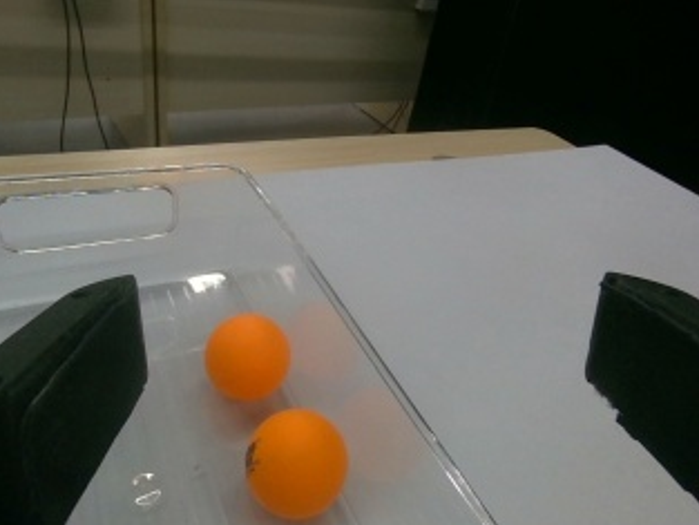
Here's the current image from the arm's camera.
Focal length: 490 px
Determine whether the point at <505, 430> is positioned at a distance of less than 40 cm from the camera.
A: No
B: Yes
B: Yes

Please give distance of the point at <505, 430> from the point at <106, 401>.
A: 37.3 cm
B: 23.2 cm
B: 23.2 cm

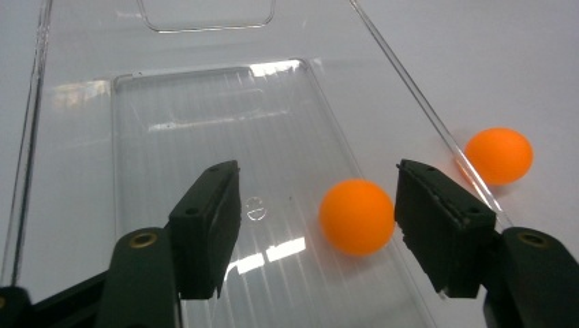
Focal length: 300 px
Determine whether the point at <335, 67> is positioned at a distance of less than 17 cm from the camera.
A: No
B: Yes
A: No

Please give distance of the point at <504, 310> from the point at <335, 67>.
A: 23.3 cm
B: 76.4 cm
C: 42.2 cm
A: 23.3 cm

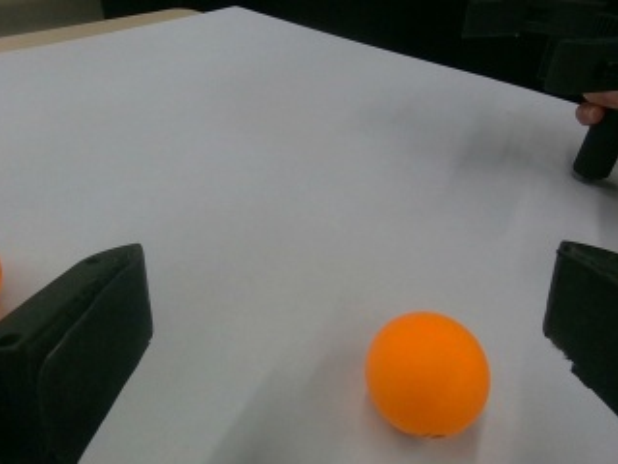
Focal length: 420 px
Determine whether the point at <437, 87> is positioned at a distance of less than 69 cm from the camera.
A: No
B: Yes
B: Yes

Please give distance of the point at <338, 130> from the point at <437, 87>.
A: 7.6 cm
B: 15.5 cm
B: 15.5 cm

